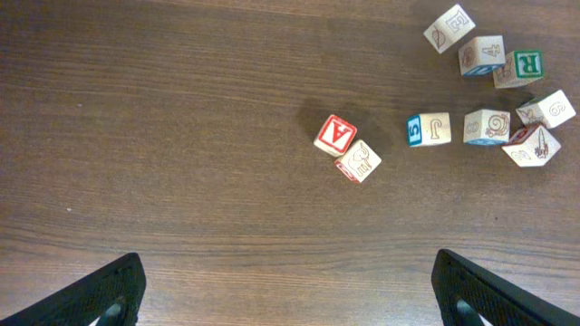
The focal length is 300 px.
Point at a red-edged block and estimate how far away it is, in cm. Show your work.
Position in the image: (335, 137)
Endpoints: (322, 128), (349, 144)
Span in pixels = √((349 - 322)² + (144 - 128)²) = 31 px
Real span ≈ 3.1 cm
Depth = focal length × real span / span in pixels = 300 × 3.1 / 31 = 30.0 cm
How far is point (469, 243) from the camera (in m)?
0.32
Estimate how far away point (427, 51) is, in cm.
33.2
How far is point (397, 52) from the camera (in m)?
0.33
